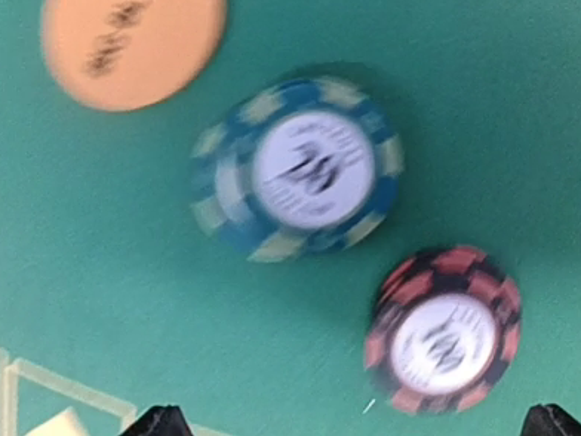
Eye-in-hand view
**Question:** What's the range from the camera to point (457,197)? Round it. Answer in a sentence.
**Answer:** The distance between the lens and point (457,197) is 5 inches.

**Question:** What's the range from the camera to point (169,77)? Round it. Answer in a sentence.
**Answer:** The distance between the lens and point (169,77) is 5 inches.

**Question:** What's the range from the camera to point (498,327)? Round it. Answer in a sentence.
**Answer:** The distance between the lens and point (498,327) is 5 inches.

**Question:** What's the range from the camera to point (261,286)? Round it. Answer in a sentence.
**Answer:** The distance between the lens and point (261,286) is 5 inches.

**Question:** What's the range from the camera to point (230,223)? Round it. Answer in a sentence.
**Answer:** The distance between the lens and point (230,223) is 5 inches.

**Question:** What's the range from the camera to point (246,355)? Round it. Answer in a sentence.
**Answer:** The distance between the lens and point (246,355) is 5 inches.

